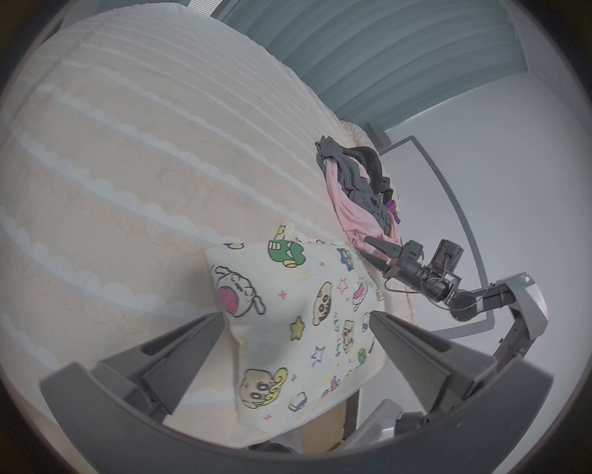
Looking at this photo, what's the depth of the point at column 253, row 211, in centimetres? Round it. Approx. 20 centimetres.
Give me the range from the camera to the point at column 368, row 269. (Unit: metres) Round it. Approx. 0.42 metres.
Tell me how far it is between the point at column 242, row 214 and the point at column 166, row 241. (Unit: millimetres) Approx. 90 millimetres.
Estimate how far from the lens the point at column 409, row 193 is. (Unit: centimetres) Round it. Approx. 96 centimetres.
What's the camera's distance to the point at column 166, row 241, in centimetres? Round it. Approx. 12 centimetres.
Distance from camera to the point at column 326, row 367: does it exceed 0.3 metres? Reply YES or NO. NO.
